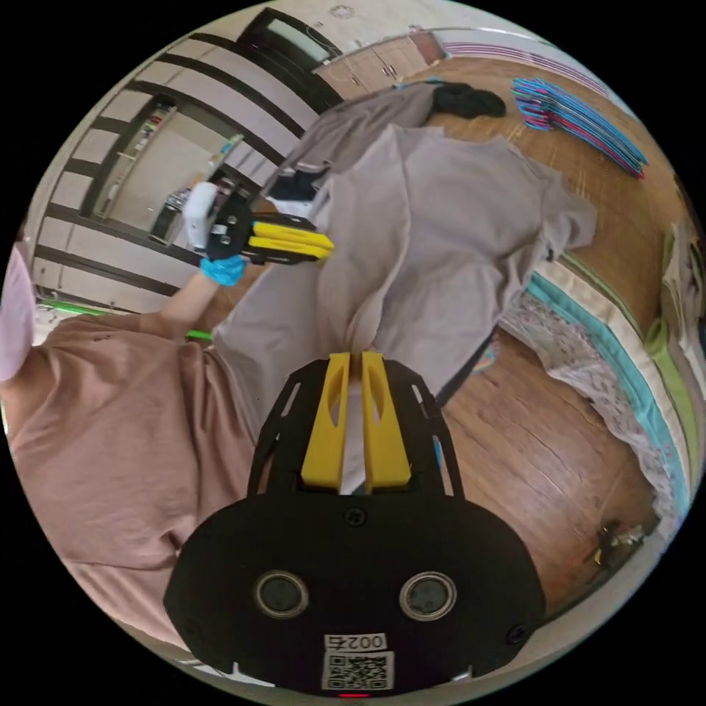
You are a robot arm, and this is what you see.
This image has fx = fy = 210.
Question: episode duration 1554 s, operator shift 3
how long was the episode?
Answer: 1554 s

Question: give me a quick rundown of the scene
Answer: A fisheye view from a gripper with yellow fingers, pointed at a grey garment spread out over a wooden surface. A person in a dusty pink top is on the left, with a second yellow-fingered gripper near their hand. More clothes and fabrics lie around, and there's a striped wall in the back.

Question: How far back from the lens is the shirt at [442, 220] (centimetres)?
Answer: 31.0 centimetres

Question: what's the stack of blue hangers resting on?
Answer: The blue hangers are resting on the brown wooden surface.

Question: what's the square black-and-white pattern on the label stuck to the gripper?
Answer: a QR code

